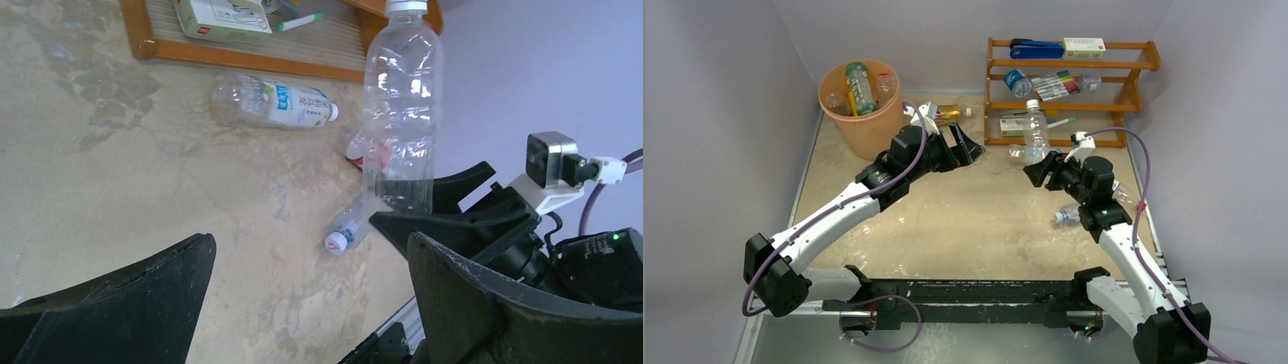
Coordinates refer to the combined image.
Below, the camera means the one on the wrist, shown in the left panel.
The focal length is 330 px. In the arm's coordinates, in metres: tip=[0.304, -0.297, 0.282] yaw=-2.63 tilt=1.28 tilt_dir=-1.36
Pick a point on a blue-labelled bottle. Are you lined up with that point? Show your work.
Blue-labelled bottle: pixel (273, 102)
Spot straight below the gripper: (129, 265)
Error right in the picture ≈ 0.114 m
Error up in the picture ≈ 0.208 m
Picture right, in the arm's axes = (cos(yaw), sin(yaw)) = (cos(-2.63), sin(-2.63)) = (-0.872, -0.490)
Picture up, in the arm's axes = (-sin(yaw), cos(yaw)) = (0.490, -0.872)
Move = error right * picture right + error up * picture up = 0.114 * (-0.872, -0.490) + 0.208 * (0.490, -0.872) = (0.003, -0.237) m
New position = tip + move = (0.304, -0.297) + (0.003, -0.237) = (0.307, -0.534) m
Distance to move = sqrt(0.003^2 + (-0.237)^2) = 0.237 m
Lined up (within 0.02 m)? 0.237 >= 0.02, so no
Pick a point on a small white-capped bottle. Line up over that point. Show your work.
Small white-capped bottle: pixel (345, 231)
Spot straight below the gripper: (129, 265)
Error right in the picture ≈ 0.281 m
Error up in the picture ≈ 0.065 m
Picture right, in the arm's axes = (cos(yaw), sin(yaw)) = (cos(-2.63), sin(-2.63)) = (-0.872, -0.490)
Picture up, in the arm's axes = (-sin(yaw), cos(yaw)) = (0.490, -0.872)
Move = error right * picture right + error up * picture up = 0.281 * (-0.872, -0.490) + 0.065 * (0.490, -0.872) = (-0.213, -0.194) m
New position = tip + move = (0.304, -0.297) + (-0.213, -0.194) = (0.091, -0.491) m
Distance to move = sqrt((-0.213)^2 + (-0.194)^2) = 0.288 m
Lined up already (within 0.02 m)? 0.288 >= 0.02, so no
